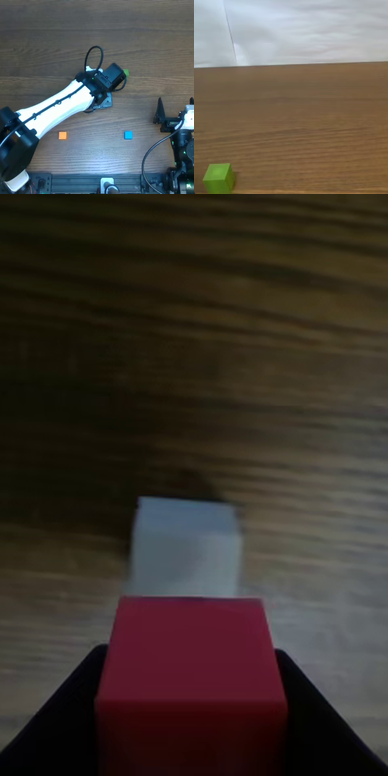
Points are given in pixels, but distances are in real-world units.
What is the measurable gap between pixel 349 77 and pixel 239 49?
278mm

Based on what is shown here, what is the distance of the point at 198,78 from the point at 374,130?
1.400ft

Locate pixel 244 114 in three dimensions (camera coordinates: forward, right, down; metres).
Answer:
(0.476, -0.082, 0.032)

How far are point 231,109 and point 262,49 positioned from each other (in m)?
0.21

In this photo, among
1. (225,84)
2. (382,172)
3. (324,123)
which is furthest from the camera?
(225,84)

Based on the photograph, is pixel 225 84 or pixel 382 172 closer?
pixel 382 172

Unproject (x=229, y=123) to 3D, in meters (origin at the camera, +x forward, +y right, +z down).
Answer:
(0.456, -0.104, 0.047)

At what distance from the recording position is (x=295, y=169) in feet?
1.12

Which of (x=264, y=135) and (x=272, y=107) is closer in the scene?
(x=264, y=135)

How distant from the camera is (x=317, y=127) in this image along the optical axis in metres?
0.42

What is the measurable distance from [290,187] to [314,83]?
0.28 metres

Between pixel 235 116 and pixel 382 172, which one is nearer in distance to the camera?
pixel 382 172

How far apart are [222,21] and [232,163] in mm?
375

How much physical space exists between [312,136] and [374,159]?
0.339 ft

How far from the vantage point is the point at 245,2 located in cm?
59.5

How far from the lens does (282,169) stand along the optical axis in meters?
0.34

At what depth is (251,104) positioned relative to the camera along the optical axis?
0.50 meters

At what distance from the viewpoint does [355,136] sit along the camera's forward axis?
0.39 m

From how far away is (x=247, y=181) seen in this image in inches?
13.18

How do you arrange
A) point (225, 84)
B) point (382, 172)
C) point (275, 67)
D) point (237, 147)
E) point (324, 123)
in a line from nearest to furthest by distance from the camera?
point (382, 172) < point (237, 147) < point (324, 123) < point (225, 84) < point (275, 67)

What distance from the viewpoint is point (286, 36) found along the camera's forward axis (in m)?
0.62

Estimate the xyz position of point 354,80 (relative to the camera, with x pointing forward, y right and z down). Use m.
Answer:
(0.546, 0.136, -0.035)

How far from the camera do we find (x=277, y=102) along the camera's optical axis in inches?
19.69
